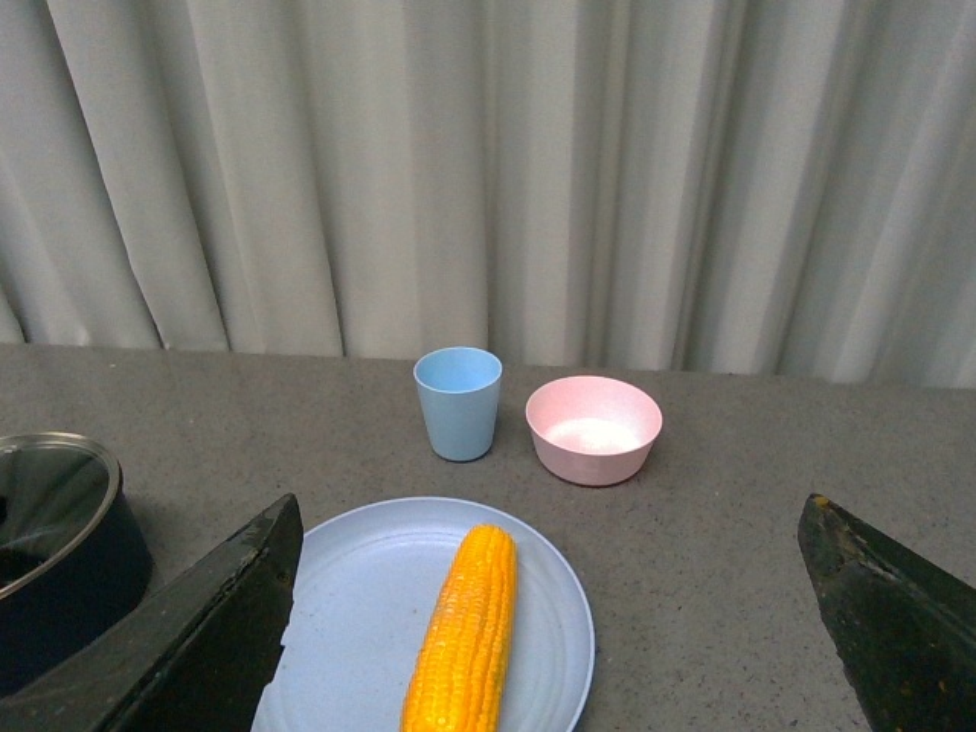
If the dark navy round saucepan @ (77, 563) were dragged vertically to the bottom of the photo, would the bottom-right quarter contain it?
No.
In pixel coordinates, is x of the dark navy round saucepan @ (77, 563) minus x of the yellow-orange corn cob @ (455, 690) positive or negative?
Negative.
